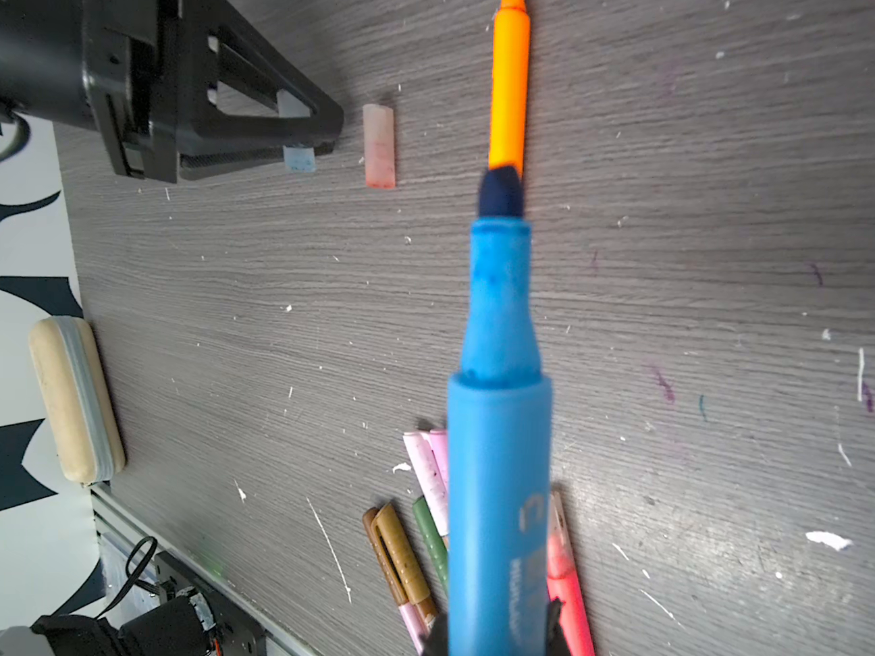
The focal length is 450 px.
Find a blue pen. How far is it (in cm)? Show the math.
Pixel: (502, 396)
Opposite edges: (454, 471), (548, 472)
Size in the image = √((548 - 454)² + (472 - 471)²) = 94 px
Real size ≈ 1.2 cm
Distance = focal length × real size / size in the image = 450 × 1.2 / 94 = 5.7 cm
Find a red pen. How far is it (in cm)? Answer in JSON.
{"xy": [565, 584], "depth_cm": 21.3}
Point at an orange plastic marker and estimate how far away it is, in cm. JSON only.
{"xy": [511, 16], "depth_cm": 18.3}
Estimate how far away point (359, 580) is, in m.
0.322
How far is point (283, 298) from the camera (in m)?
0.317
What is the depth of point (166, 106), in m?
0.190
